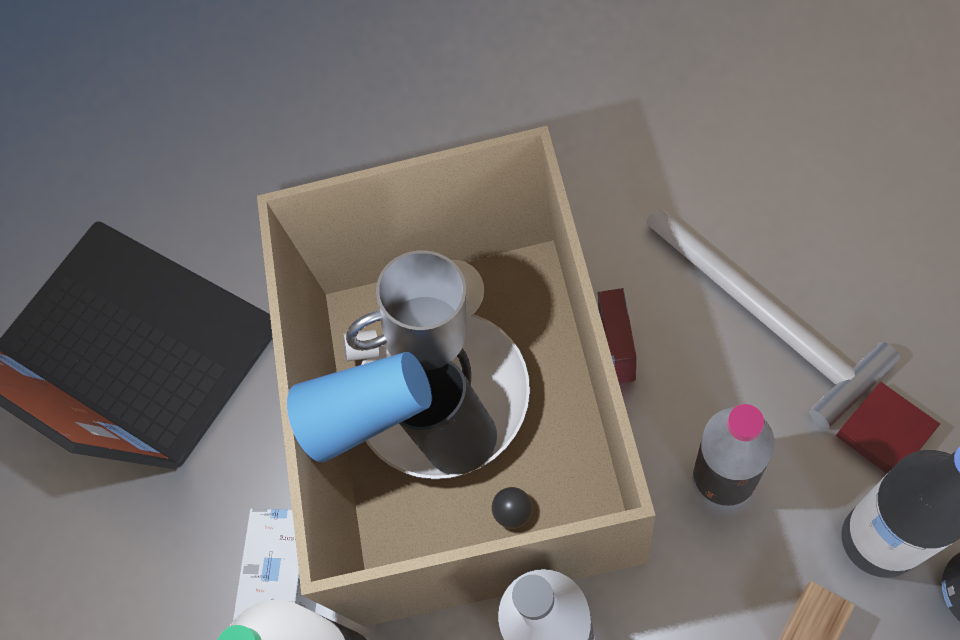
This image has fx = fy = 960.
Need to know how much deeper the laptop near (127, 353) is than the box near (887, 428).
Answer:
About 0.163 m.
Find the distance between the mug near (461, 429) and the camera.
Answer:
About 0.932 m.
I want to know how far point (885, 460) is from point (446, 445).
Answer:
About 0.446 m.
checking depth order, point (169, 331) or point (898, 442) nearer the camera?
Answer:
Point (898, 442).
What's the distance to point (773, 314) from the camera position?
Answer:
About 1.052 m.
